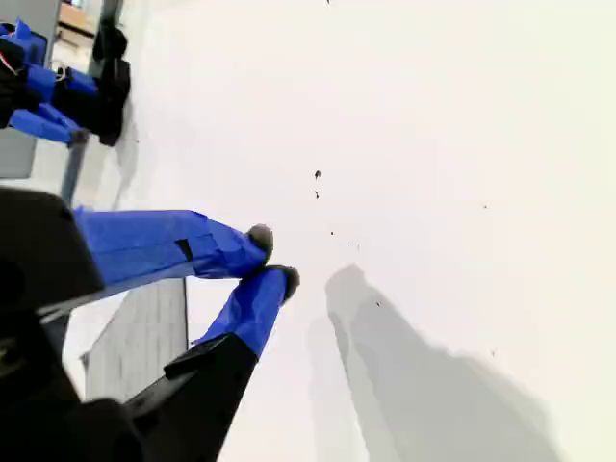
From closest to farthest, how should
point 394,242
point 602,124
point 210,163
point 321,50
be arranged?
point 602,124, point 394,242, point 321,50, point 210,163

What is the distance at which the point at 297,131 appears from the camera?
7.68 inches

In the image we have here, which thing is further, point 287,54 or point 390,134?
point 287,54

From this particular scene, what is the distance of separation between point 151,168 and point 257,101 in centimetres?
16.1

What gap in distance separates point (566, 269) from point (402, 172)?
0.190 ft

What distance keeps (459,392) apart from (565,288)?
3.8 cm

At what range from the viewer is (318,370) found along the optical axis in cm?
15.7

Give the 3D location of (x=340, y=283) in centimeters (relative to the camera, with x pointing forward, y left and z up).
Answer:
(15.6, -1.0, -1.9)

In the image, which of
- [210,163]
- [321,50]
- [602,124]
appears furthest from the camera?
[210,163]

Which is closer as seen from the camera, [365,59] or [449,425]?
[449,425]

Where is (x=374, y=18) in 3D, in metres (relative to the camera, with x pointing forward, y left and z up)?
(0.166, -0.024, 0.080)

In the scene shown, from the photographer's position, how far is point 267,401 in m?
0.177

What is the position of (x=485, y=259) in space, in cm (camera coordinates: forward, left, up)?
(11.5, -4.6, -0.8)

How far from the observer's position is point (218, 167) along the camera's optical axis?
25.3 centimetres

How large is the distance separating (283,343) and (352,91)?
103mm

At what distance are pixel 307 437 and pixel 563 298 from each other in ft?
0.328

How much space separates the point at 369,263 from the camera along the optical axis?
0.481ft

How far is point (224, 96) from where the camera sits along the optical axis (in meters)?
0.266

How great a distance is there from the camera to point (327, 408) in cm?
15.0

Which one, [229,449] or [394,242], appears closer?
[394,242]

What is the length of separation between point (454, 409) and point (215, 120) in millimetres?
216

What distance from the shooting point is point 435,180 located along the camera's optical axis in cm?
13.1

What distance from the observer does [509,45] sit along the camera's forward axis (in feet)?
0.390
